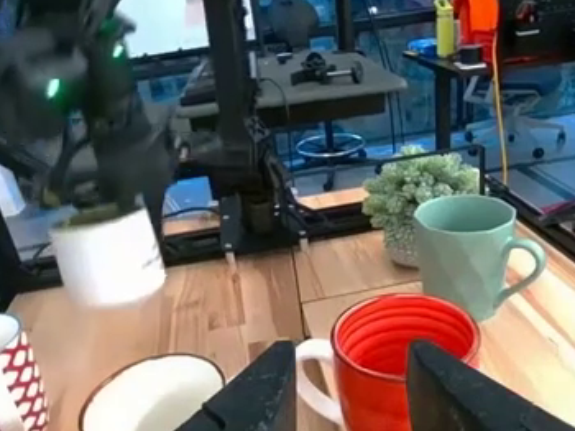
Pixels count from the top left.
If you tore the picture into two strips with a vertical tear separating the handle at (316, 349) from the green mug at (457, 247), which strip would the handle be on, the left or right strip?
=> Left
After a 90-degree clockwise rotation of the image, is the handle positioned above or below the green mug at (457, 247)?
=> Above
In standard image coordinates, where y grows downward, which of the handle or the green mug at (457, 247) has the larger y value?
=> The handle
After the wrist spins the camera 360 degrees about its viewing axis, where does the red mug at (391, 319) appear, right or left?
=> Right
